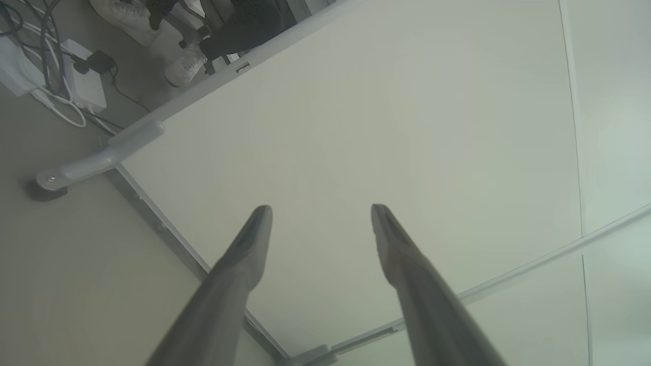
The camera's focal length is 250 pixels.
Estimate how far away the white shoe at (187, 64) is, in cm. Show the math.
Actual span: about 21.6 cm
Endpoints: (170, 83), (201, 51)
Apparent span = sqrt((201 - 170)^2 + (83 - 51)^2) = 45 px
Distance from the camera = focal length * actual span / apparent span = 250 * 21.6 / 45 = 120.0 cm
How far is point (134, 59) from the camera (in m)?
1.04
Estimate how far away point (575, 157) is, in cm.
65.4
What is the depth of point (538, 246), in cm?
76.7
